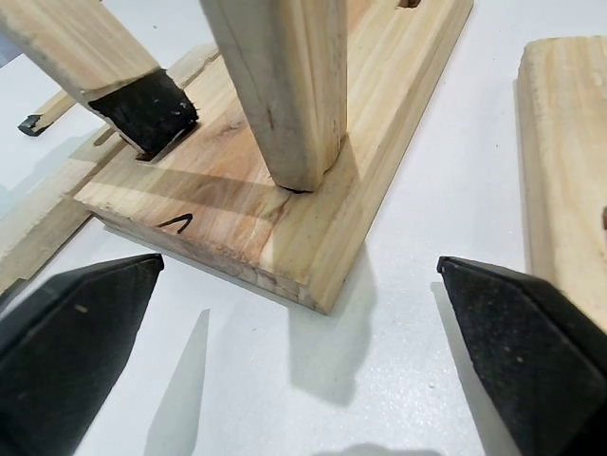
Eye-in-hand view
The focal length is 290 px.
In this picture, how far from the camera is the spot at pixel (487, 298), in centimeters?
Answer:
7 cm
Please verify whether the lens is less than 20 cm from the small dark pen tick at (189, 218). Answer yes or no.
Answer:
Yes
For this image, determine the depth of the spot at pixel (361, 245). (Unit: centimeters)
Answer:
12 cm
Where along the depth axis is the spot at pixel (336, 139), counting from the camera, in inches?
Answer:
4 in
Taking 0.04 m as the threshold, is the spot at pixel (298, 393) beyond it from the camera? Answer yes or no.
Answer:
Yes
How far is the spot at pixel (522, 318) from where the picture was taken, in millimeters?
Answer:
63 mm
